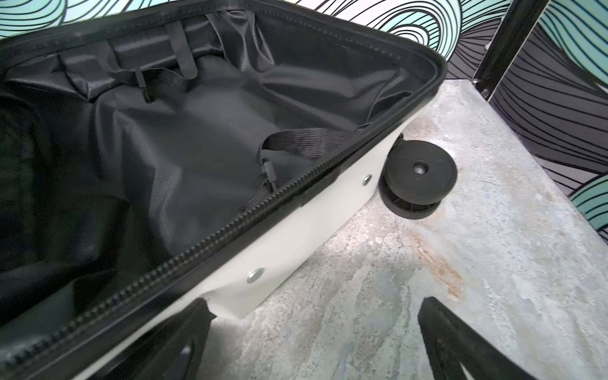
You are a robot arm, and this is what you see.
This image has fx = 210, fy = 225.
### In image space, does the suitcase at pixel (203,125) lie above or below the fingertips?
above

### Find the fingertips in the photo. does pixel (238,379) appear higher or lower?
lower

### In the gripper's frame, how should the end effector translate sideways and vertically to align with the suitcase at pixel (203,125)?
left: 5.1 inches, up: 1.4 inches

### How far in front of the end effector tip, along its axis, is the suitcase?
7.9 inches

